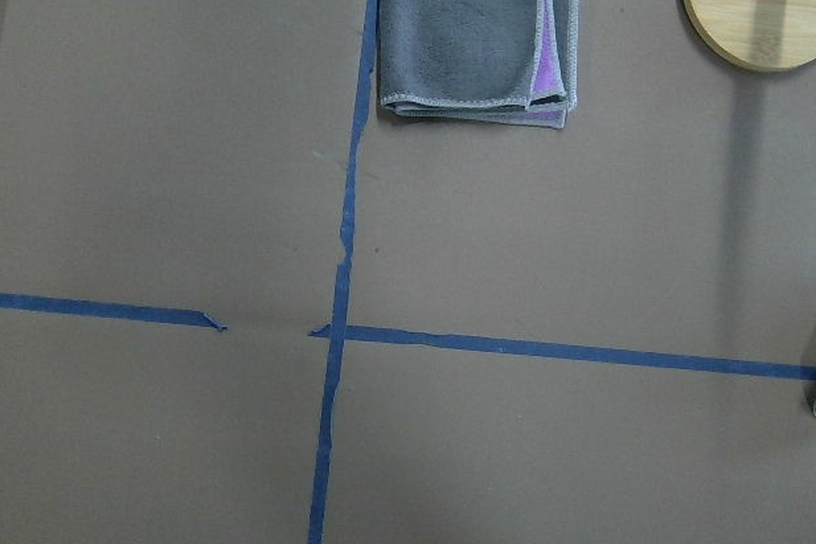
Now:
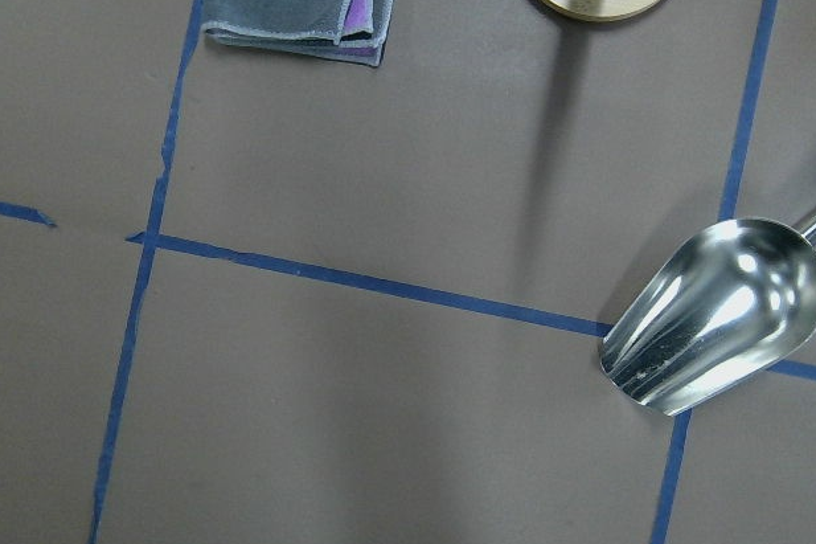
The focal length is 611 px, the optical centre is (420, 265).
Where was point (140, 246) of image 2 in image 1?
[326, 340]
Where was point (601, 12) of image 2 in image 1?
[780, 63]
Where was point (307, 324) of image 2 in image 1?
[516, 403]
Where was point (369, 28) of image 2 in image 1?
[562, 91]
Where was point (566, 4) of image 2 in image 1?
[746, 57]
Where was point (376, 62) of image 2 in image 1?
[561, 125]
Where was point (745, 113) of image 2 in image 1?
out of view
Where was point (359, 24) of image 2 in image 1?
[549, 88]
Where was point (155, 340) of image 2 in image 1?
[353, 440]
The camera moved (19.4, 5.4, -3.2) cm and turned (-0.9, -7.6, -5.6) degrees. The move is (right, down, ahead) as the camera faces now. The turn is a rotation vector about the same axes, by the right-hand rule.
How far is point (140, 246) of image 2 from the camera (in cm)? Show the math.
Same point in image 1: (326, 340)
Lens distortion: small
Corrected for the turn = (326, 340) rotated by (0.9, 7.6, 5.6) degrees = (401, 324)
Disparity in x = 401 − 140 = 261 px
Pixels from centre = 401 − 420 = -19 px
Depth = (focal length × move right − pixels from centre × move ahead) ÷ disparity = (611 × 19.4 − (-19) × (-3.2)) ÷ 261 = (11853.4 − 60.8) ÷ 261 = 11792.6 ÷ 261 = 45.2 cm
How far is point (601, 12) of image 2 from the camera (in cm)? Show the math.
Same point in image 1: (780, 63)
Lens distortion: small
Corrected for the turn = (780, 63) rotated by (0.9, 7.6, 5.6) degrees = (923, 76)
Disparity in x = 923 − 601 = 322 px
Pixels from centre = 923 − 420 = 503 px
Depth = (focal length × move right − pixels from centre × move ahead) ÷ disparity = (611 × 19.4 − 503 × (-3.2)) ÷ 322 = (11853.4 − (-1609.6)) ÷ 322 = 13463 ÷ 322 = 41.8 cm
